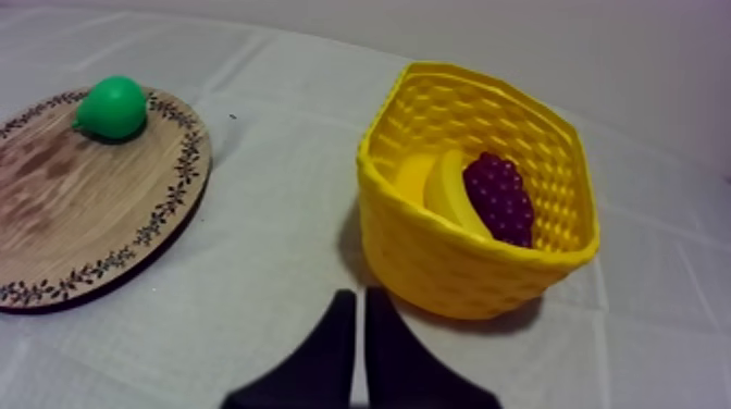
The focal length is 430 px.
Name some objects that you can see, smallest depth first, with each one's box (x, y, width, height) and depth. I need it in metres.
- yellow basket: [358, 62, 241, 257], 0.263 m
- round wooden board: [0, 88, 210, 224], 0.299 m
- green toy fruit: [73, 76, 73, 64], 0.344 m
- yellow banana: [423, 149, 69, 89], 0.360 m
- purple grape bunch: [462, 152, 72, 96], 0.369 m

